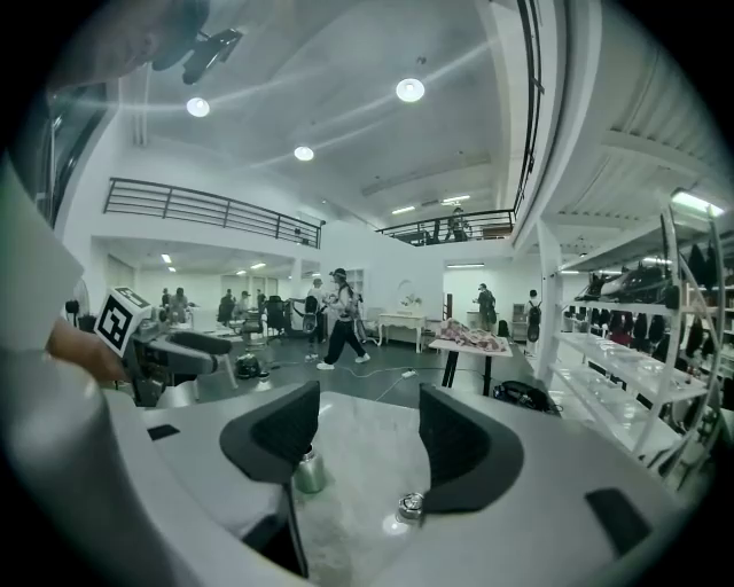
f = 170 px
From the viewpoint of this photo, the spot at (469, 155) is 4.75 meters away.
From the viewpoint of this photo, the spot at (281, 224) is 5.08 meters away.
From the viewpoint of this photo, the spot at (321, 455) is 0.38 meters away.
